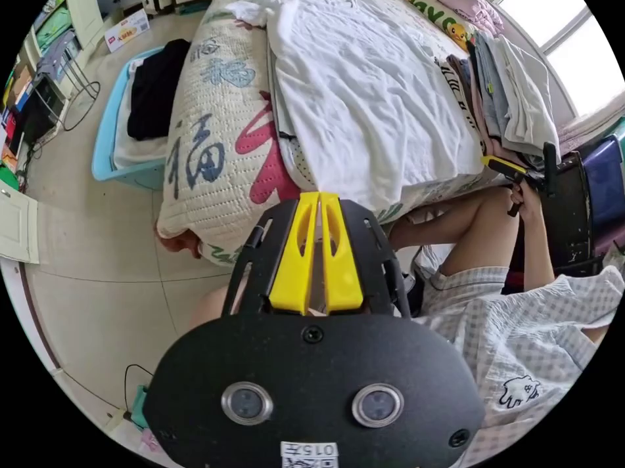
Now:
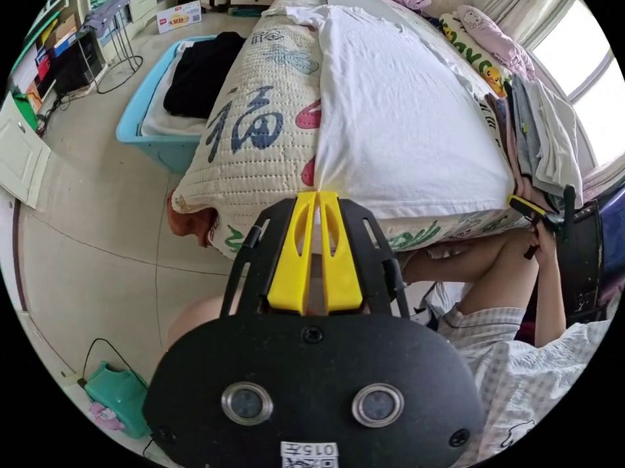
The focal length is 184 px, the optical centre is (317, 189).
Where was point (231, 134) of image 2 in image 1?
[185, 172]
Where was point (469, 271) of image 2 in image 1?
[450, 232]
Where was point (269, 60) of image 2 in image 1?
[206, 80]
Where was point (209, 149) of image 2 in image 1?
[173, 188]
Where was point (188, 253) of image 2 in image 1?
[188, 263]
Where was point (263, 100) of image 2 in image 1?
[205, 132]
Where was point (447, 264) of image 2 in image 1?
[429, 228]
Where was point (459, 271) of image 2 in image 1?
[440, 232]
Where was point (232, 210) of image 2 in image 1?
[205, 233]
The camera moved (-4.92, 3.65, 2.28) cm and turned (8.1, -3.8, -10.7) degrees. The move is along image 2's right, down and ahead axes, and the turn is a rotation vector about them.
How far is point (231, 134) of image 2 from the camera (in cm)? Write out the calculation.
Same point in image 1: (185, 172)
Lens distortion: too large to triangulate
Estimated depth ~ 17.5 cm
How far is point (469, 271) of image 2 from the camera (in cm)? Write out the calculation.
Same point in image 1: (450, 232)
Lens distortion: too large to triangulate
Estimated depth ~ 46.8 cm
